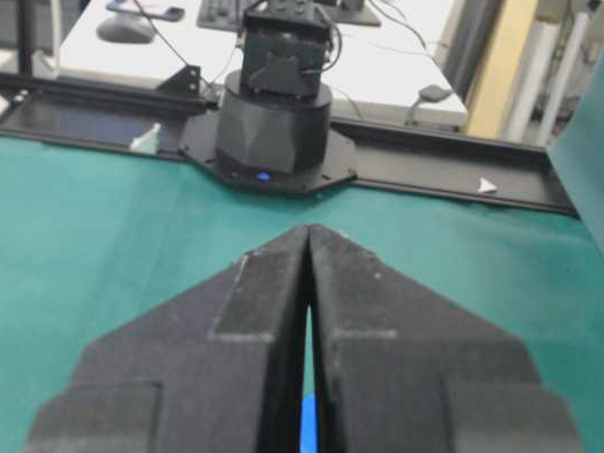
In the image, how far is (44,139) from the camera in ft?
2.180

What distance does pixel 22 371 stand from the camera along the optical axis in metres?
0.422

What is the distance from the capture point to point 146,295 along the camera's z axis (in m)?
0.500

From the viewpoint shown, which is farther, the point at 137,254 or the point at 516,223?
the point at 516,223

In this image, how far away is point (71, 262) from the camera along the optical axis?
51.9 cm

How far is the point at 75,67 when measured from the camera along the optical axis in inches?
35.82

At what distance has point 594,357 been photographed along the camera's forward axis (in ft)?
1.730

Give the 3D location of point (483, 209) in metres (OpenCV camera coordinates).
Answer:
(0.173, -0.016, 0.701)

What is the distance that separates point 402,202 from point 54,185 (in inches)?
12.06

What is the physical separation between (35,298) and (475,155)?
510 mm

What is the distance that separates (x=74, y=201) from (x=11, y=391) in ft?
0.696

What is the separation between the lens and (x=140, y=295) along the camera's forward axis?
0.499 meters

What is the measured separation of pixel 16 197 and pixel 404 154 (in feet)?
1.304

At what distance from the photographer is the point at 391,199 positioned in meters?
0.687

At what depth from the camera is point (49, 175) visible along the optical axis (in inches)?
24.28

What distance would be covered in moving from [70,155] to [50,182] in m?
0.054

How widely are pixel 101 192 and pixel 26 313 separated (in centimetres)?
16.4

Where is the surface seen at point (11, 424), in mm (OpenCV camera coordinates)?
(-153, 104, 389)

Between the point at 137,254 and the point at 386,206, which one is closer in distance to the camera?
the point at 137,254

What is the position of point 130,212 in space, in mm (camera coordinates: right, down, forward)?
(-137, -11, 589)
